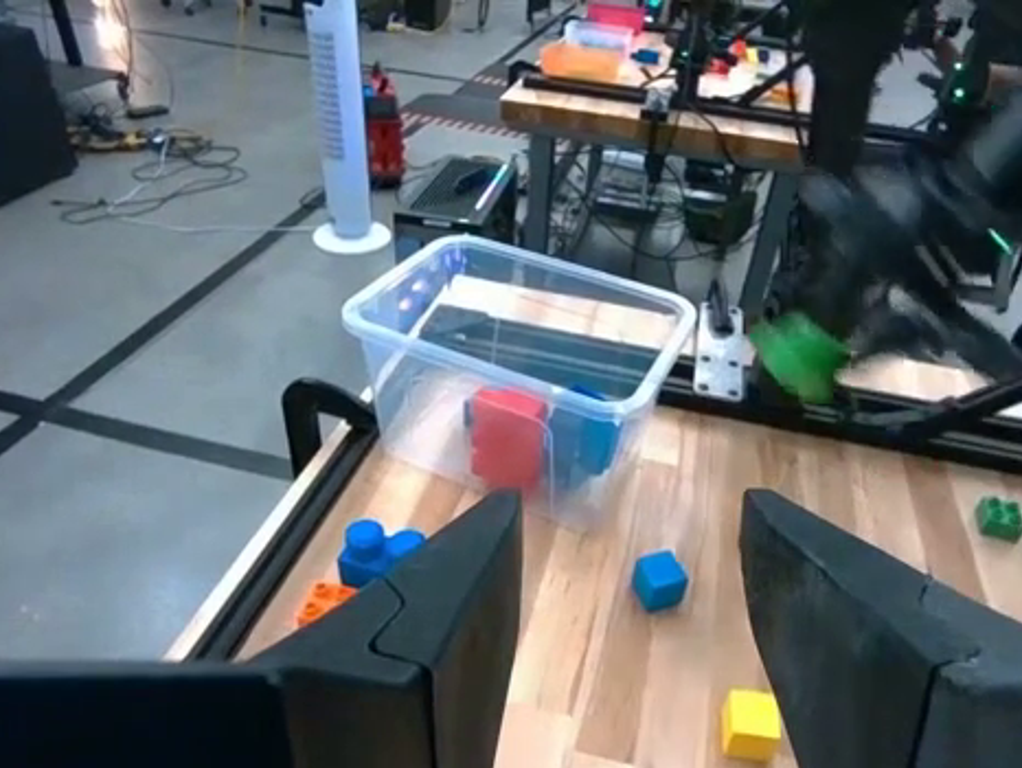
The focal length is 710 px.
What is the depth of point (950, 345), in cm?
41.7
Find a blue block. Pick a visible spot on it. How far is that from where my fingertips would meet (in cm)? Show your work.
Where the fingertips would meet: at (640, 525), depth ≈ 11.0 cm
Blue block: at (661, 578), depth ≈ 52.9 cm
Forward = object depth - fingertip depth = 52.9 - 11.0 = 41.9 cm
Right of the fingertips ≈ 5.4 cm
Down from the fingertips ≈ 11.3 cm
Total distance = √(forward² + right² + down²) = √(41.9² + 5.4² + 11.3²) = 43.7 cm
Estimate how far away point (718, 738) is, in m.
0.468
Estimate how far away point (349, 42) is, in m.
2.440
